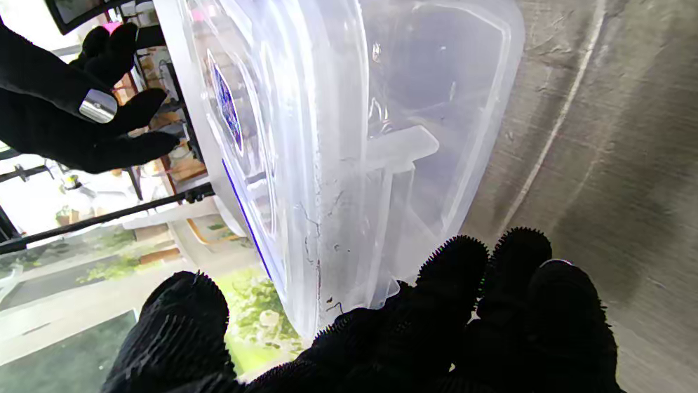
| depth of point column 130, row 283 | 66.5 centimeters |
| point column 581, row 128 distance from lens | 12.3 centimeters |
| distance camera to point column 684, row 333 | 12.0 centimeters |
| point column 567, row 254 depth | 14.5 centimeters |
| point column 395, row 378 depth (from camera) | 9.1 centimeters |
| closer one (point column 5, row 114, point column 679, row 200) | Point column 679, row 200 |
